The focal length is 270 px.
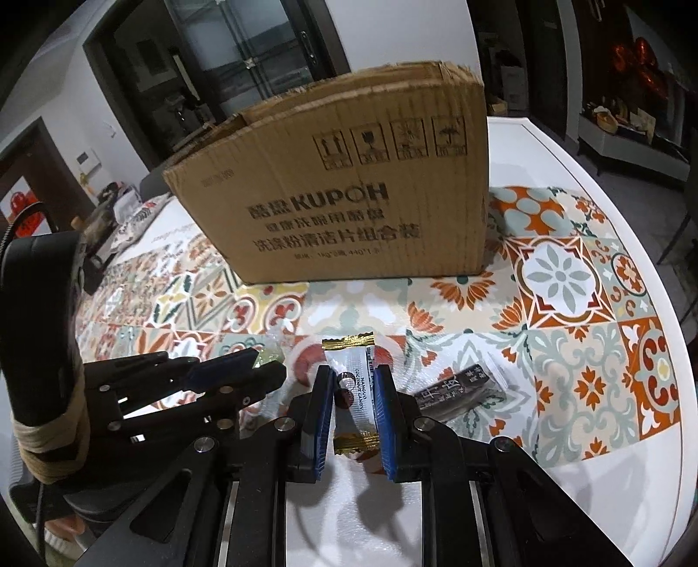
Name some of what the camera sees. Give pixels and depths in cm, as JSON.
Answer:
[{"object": "white snack packet", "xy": [353, 382], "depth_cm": 11.7}, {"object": "dark wrapped bar", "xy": [457, 387], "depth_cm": 14.0}]

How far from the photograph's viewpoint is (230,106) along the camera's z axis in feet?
3.72

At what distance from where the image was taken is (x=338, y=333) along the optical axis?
0.682ft

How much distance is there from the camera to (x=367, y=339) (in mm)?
128

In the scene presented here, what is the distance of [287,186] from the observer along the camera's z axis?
15.7 cm

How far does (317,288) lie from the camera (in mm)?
242

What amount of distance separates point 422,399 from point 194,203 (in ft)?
0.71

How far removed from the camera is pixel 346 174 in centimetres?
14.4

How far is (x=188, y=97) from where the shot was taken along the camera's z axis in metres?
1.97

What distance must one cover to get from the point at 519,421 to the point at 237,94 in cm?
172.0

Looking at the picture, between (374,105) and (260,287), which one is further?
(260,287)

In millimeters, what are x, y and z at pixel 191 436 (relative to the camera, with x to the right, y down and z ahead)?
(-66, 56, 86)

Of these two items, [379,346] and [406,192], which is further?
[379,346]

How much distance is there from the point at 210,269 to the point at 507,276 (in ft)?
1.12

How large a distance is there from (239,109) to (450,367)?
1.68 m

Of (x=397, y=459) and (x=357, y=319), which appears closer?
(x=397, y=459)

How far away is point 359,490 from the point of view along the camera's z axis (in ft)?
0.44

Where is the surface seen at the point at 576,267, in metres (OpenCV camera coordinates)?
(0.197, -0.029, 0.175)
